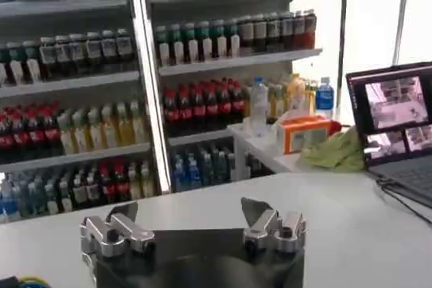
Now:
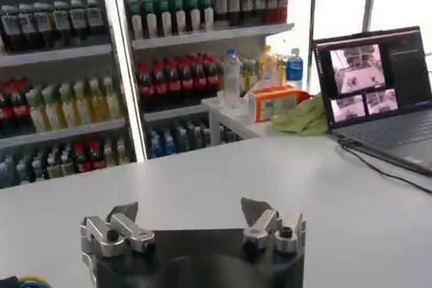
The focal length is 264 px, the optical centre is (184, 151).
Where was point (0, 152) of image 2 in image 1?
[31, 172]
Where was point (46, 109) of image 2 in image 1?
[75, 132]
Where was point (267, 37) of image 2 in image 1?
[294, 62]
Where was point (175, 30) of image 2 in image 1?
[201, 57]
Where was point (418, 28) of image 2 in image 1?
out of view
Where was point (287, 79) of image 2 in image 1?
[317, 108]
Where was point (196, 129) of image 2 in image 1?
[220, 154]
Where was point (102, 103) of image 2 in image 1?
[128, 127]
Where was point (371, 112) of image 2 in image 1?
[412, 149]
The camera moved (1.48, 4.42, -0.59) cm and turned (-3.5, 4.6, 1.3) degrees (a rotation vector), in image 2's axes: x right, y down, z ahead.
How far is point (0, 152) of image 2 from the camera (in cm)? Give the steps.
Same point in image 1: (31, 172)
Lens distortion: small
Corrected for the turn = (31, 172) rotated by (3.5, -4.6, -1.3) degrees = (2, 160)
Disparity in y = 160 - 152 = 8 px, too small to triangulate
Estimated depth ~ 144.4 cm
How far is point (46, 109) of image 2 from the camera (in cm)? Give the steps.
Same point in image 1: (75, 132)
Lens distortion: small
Corrected for the turn = (75, 132) rotated by (3.5, -4.6, -1.3) degrees = (48, 117)
Disparity in y = 117 - 109 = 8 px, too small to triangulate
Estimated depth ~ 126.0 cm
